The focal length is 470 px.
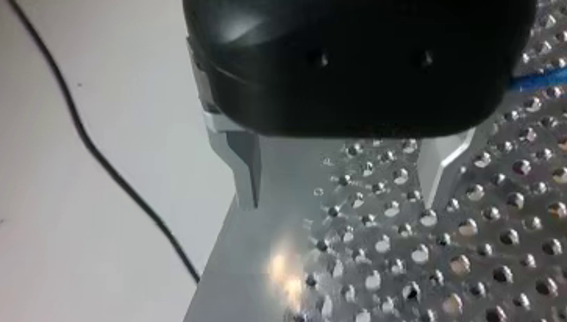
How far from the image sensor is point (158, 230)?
291 millimetres

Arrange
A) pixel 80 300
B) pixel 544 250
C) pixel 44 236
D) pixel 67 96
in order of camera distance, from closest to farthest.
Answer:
pixel 544 250 → pixel 80 300 → pixel 44 236 → pixel 67 96

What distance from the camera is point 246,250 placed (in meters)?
0.270

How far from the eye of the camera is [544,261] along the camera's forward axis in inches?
8.96

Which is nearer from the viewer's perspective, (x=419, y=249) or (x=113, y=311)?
(x=419, y=249)

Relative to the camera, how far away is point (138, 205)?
11.95 inches

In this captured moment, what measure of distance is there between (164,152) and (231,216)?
0.070 m

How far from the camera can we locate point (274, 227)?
0.892ft

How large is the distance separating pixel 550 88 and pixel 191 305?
23.8cm

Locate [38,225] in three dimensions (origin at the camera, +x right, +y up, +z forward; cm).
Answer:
(-15.9, -4.2, 31.7)

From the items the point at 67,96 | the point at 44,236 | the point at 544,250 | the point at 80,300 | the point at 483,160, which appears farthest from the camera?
the point at 67,96

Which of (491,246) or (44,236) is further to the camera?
(44,236)

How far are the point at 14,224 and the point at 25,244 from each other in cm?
2.0

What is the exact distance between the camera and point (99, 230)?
30.3 cm

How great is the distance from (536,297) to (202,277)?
174 mm

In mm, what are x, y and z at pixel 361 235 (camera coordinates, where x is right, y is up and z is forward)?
(43, -41, 257)

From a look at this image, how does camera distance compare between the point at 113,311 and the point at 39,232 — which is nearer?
the point at 113,311

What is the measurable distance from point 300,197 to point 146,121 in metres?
0.129

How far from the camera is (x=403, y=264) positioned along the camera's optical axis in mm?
244

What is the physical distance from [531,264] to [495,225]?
0.025m

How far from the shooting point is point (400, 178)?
26.6cm

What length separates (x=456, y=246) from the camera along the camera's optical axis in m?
0.241

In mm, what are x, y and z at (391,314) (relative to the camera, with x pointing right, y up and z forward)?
(54, -77, 235)
